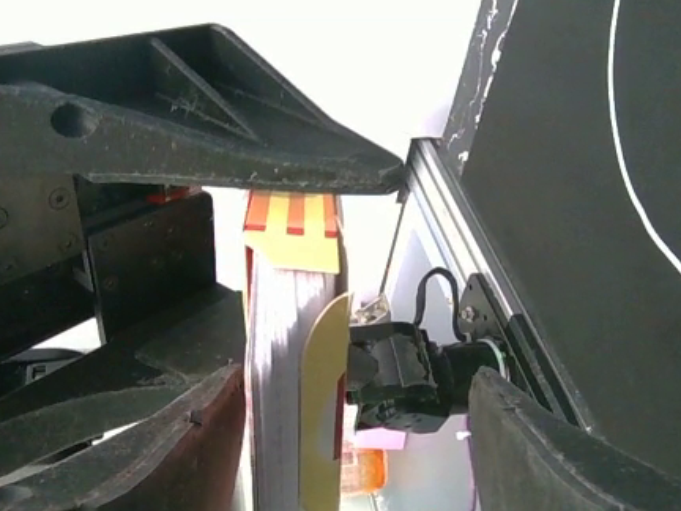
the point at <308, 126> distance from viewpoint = 0.171 m.
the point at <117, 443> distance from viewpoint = 0.094 m.
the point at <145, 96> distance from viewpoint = 0.179 m.
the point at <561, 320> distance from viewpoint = 0.452 m.
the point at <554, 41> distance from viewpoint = 0.456 m.
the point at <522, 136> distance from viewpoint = 0.503 m.
